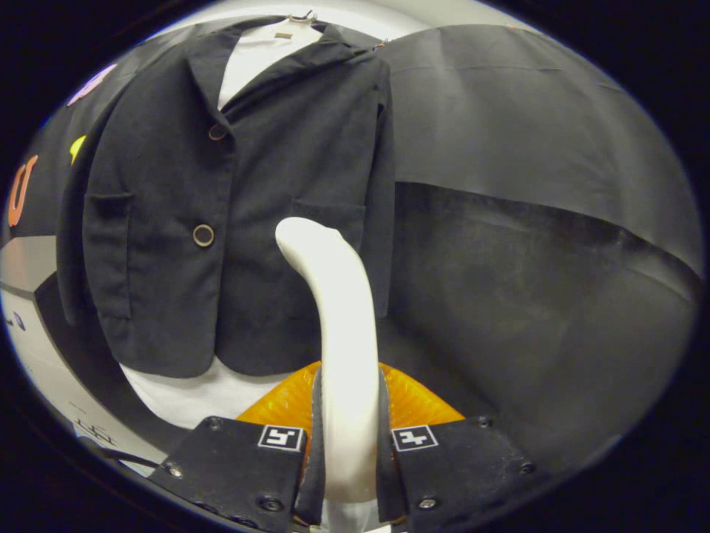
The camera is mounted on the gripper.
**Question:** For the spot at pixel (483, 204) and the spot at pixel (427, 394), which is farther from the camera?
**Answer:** the spot at pixel (483, 204)

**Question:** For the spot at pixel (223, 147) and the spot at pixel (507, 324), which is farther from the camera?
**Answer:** the spot at pixel (507, 324)

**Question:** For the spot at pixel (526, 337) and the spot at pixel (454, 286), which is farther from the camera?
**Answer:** the spot at pixel (454, 286)

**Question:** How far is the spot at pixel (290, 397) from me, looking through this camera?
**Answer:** approx. 9.6 cm

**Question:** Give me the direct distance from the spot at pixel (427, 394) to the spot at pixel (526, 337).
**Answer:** approx. 25.6 cm

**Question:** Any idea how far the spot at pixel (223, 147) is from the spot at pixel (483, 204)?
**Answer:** approx. 32.0 cm

